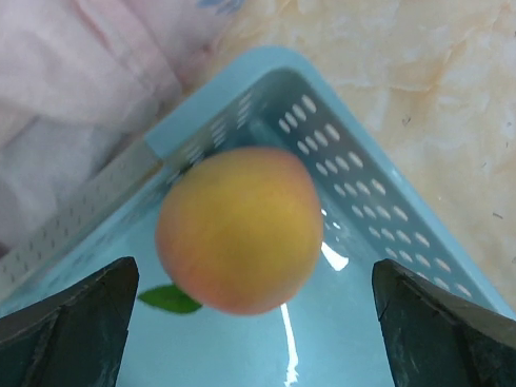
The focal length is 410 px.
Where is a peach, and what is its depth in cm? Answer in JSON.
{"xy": [239, 230], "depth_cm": 15.9}
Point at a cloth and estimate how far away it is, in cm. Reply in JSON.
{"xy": [5, 80], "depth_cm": 16.1}
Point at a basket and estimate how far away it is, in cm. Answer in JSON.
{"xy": [384, 249], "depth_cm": 22.4}
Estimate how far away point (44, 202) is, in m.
0.193
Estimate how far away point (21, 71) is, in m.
0.163
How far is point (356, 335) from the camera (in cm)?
24.4
